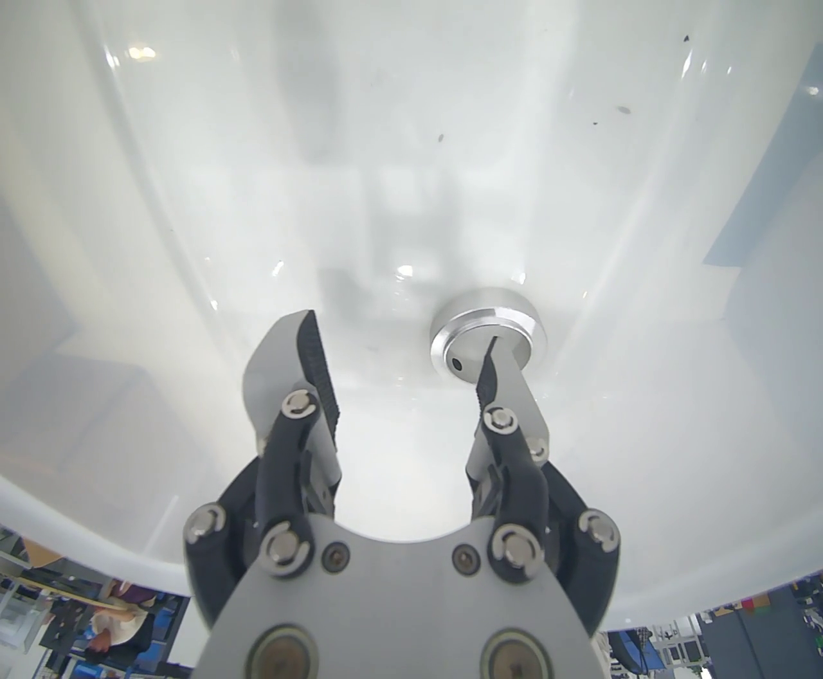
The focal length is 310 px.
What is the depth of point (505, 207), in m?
0.105
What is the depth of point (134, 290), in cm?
14.2
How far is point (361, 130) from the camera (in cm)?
9.4
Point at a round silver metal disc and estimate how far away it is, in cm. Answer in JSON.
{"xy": [464, 328], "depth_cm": 12.7}
